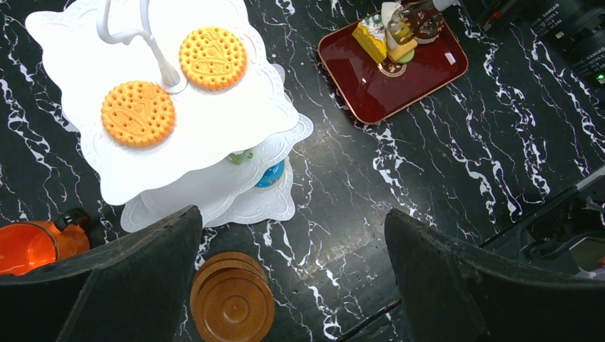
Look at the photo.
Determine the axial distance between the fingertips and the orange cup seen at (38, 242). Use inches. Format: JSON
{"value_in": 4.4}
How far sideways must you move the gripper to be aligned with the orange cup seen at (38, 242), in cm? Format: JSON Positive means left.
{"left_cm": 34.9}
